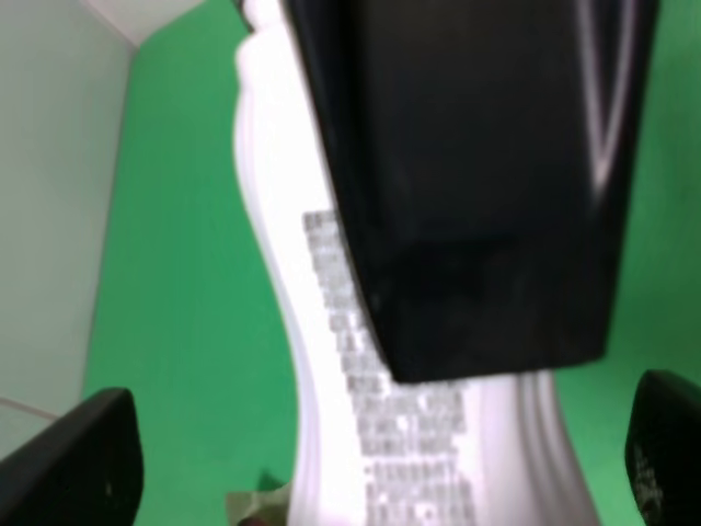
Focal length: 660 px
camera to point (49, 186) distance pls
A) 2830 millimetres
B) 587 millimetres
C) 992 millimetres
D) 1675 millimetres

B) 587 millimetres

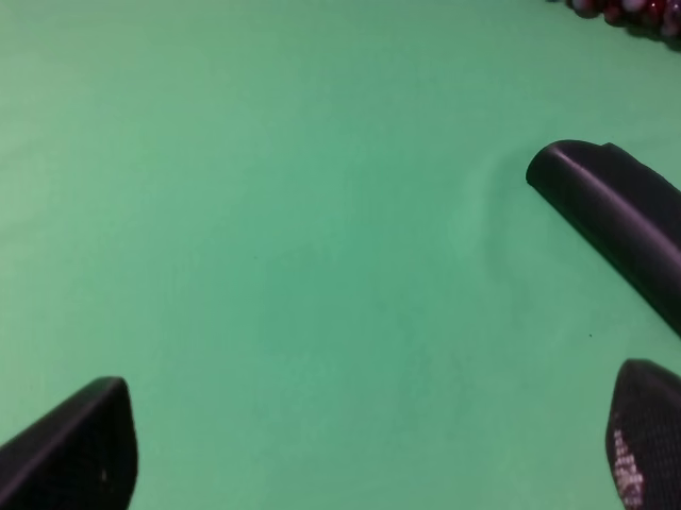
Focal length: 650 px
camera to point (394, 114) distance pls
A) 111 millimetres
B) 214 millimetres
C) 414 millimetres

C) 414 millimetres

